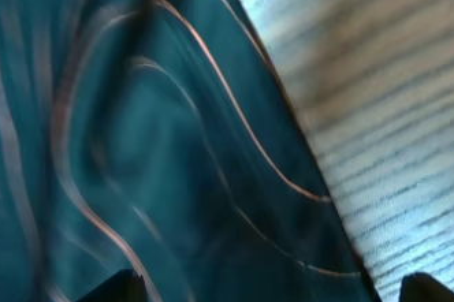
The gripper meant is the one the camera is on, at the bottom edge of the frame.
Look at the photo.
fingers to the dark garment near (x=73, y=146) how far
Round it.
Close to 3 inches.
